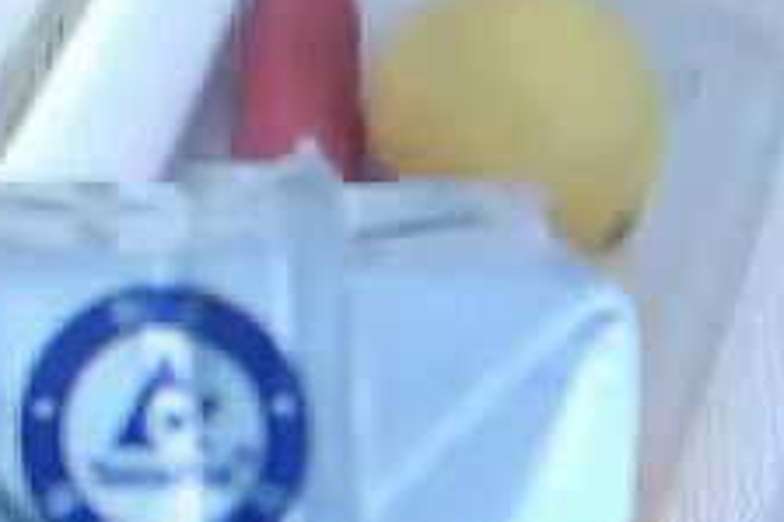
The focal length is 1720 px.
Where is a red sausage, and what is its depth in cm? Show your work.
Location: (302, 19)
Opposite edges: (243, 59), (358, 59)
Size in the image = 358 − 243 = 115 px
Physical size ≈ 2.6 cm
Depth = focal length × physical size / size in the image = 1720 × 2.6 / 115 = 38.9 cm
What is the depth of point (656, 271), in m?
0.396
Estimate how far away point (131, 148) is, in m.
0.360
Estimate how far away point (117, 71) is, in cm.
33.0
